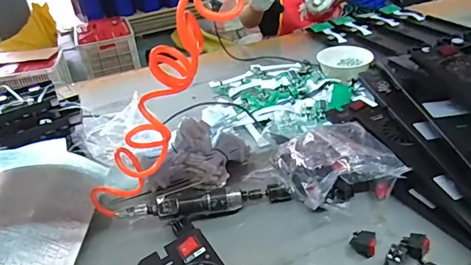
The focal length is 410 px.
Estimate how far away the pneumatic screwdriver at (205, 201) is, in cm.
68.9
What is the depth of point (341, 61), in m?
1.085
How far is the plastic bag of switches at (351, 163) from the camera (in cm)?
70.0
